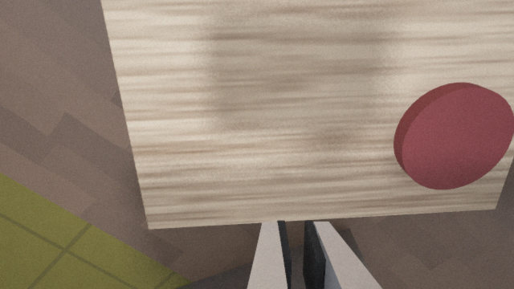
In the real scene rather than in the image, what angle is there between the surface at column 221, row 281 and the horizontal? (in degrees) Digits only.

90

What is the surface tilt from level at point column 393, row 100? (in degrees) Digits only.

0

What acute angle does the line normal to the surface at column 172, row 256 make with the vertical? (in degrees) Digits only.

0

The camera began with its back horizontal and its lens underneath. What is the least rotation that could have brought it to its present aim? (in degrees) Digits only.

26

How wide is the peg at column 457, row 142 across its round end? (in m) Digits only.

0.05

